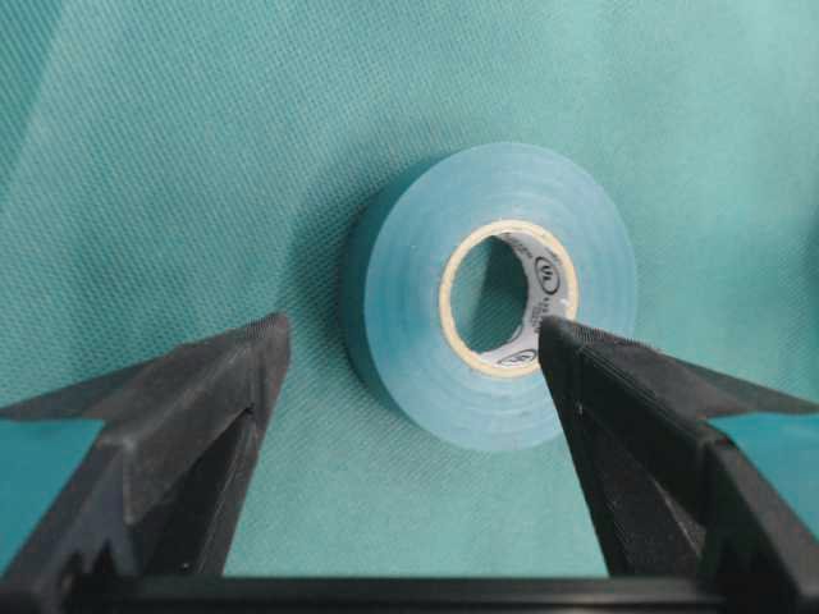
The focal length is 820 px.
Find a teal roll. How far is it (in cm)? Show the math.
Pixel: (521, 195)
Edge pixels: (400, 408), (575, 165)
Apparent size = √((575 − 400)² + (408 − 165)²) = 299 px
Actual size ≈ 7.2 cm
Depth = focal length × actual size / apparent size = 820 × 7.2 / 299 = 19.7 cm
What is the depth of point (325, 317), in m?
0.191
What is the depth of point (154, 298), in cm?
17.5
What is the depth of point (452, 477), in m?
0.206
